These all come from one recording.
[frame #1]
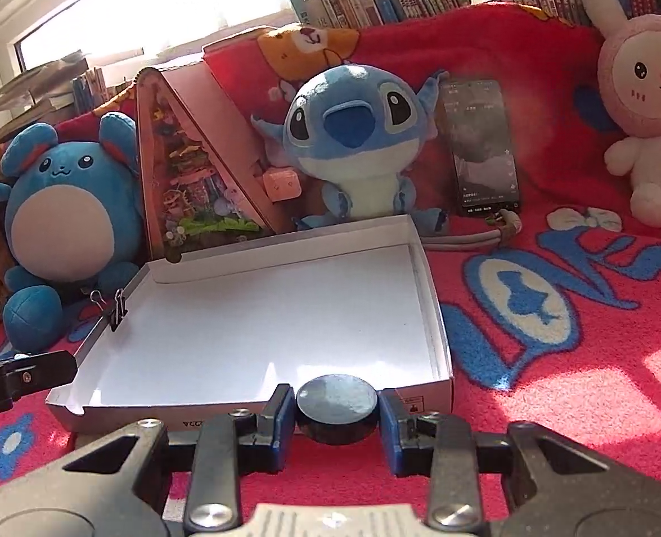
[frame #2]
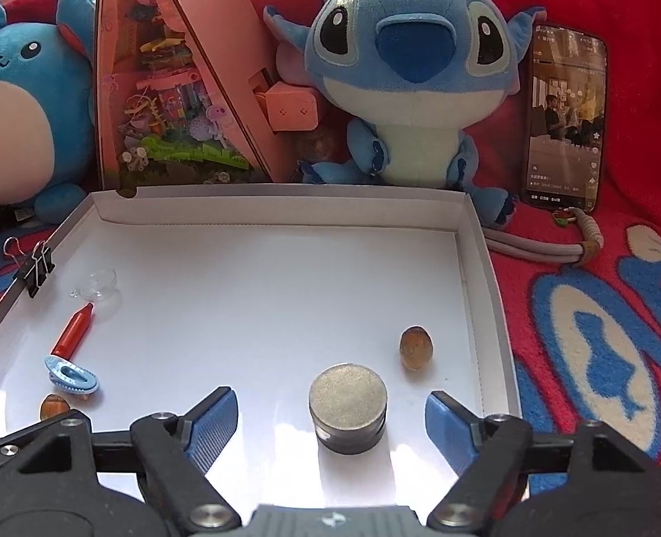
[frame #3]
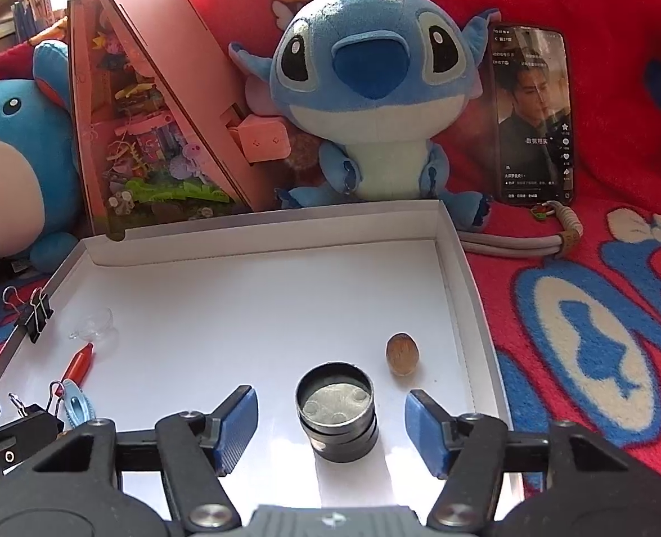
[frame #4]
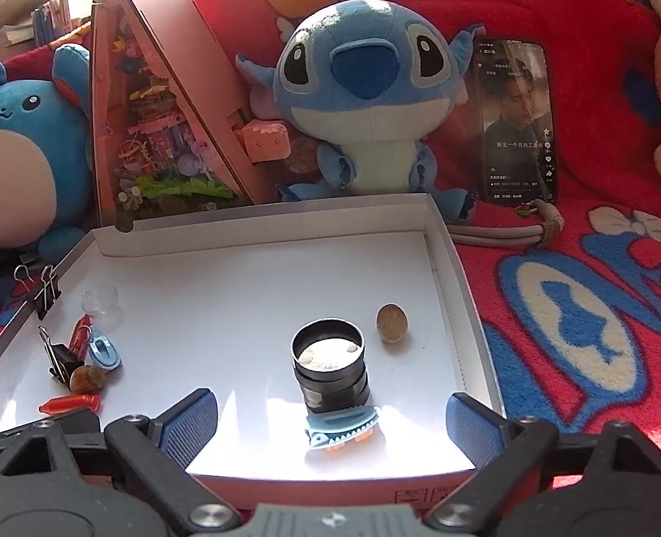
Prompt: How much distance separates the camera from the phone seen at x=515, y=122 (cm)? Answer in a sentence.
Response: It's 34.8 cm away.

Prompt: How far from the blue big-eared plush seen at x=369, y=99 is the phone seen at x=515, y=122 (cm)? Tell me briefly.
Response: Approximately 16.2 cm.

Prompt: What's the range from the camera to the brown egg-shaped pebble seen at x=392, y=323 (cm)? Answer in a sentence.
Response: The brown egg-shaped pebble seen at x=392, y=323 sits about 22.6 cm away.

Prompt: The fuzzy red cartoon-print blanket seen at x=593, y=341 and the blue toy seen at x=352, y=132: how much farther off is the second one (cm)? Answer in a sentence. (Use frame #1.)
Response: It's 12.4 cm deeper.

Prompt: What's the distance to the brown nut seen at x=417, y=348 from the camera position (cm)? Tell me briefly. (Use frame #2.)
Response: Looks like 20.3 cm.

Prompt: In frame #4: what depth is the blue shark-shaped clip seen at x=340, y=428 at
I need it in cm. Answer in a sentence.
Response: I'd say 17.6 cm.

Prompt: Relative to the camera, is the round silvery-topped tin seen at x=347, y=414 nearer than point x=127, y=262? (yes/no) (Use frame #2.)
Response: Yes

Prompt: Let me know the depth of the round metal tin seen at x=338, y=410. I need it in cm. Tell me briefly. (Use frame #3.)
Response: 16.8 cm from the camera.

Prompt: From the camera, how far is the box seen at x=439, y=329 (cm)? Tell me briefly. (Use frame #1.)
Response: Roughly 26.3 cm from the viewpoint.

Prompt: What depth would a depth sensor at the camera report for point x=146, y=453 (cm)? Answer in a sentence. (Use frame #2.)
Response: It's about 7.2 cm away.

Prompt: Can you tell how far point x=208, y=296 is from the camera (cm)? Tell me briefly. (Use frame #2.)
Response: 25.4 cm, roughly.

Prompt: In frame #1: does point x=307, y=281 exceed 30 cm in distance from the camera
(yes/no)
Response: Yes

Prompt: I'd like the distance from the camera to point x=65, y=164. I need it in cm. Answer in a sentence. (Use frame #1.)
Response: It's about 42.1 cm away.

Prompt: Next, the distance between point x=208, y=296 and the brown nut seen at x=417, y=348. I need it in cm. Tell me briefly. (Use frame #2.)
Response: 13.1 cm or so.

